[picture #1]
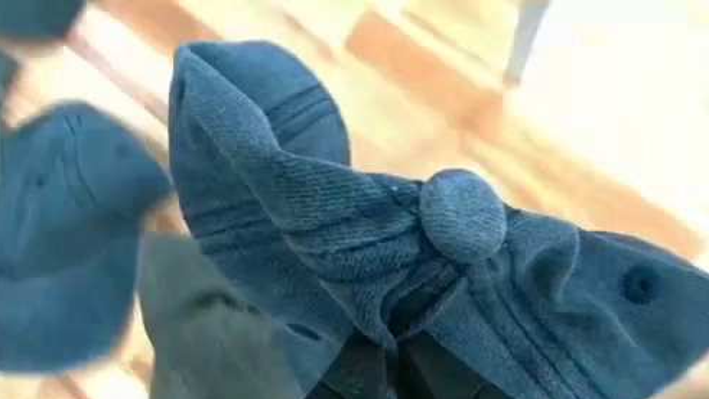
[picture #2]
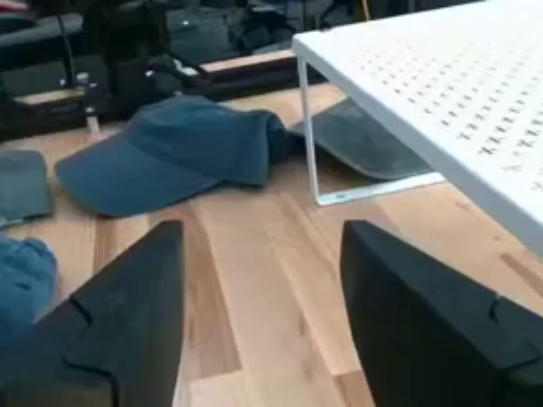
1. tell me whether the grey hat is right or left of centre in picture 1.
left
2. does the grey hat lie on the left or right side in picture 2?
right
